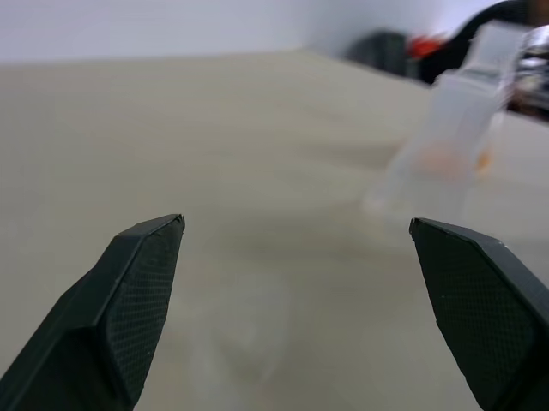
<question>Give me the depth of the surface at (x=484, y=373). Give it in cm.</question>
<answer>6.8</answer>
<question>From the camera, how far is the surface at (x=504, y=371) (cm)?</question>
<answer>6.3</answer>
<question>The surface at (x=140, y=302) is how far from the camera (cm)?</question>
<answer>6.9</answer>
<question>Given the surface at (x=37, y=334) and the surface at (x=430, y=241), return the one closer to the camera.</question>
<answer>surface at (x=37, y=334)</answer>
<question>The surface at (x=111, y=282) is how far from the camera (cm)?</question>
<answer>6.2</answer>
